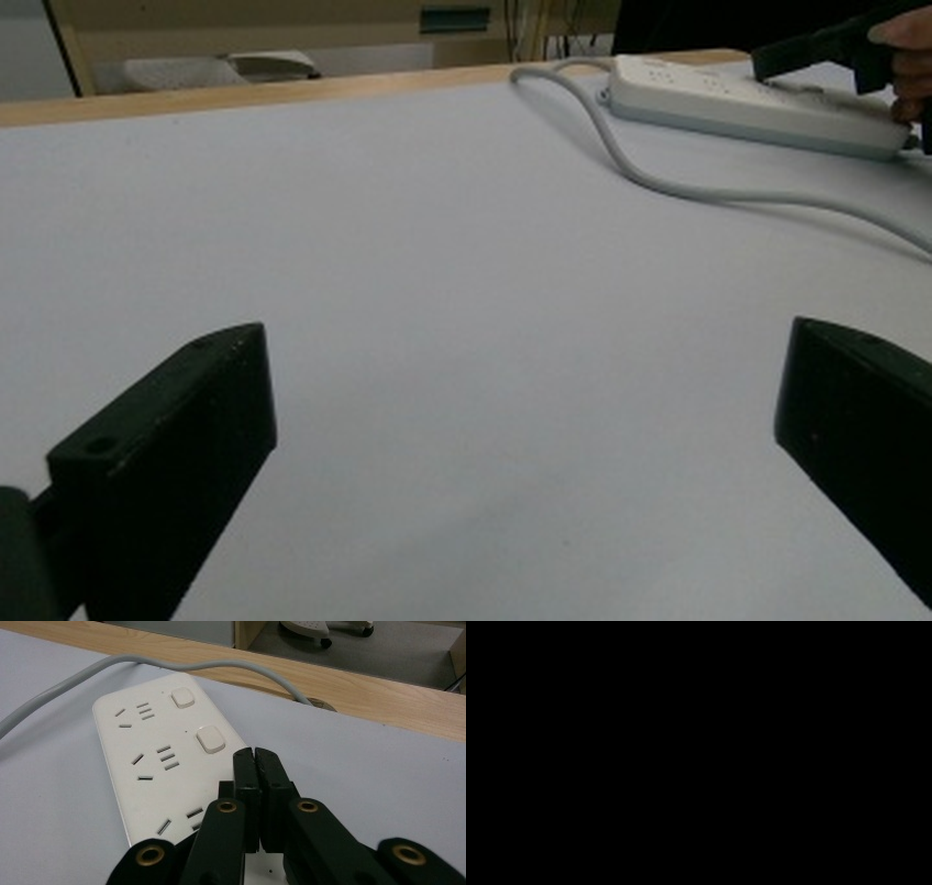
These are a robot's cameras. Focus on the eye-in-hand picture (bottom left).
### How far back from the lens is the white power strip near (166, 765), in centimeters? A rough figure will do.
12

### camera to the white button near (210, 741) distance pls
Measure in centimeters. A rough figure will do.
13

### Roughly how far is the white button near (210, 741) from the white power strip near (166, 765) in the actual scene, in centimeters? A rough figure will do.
3

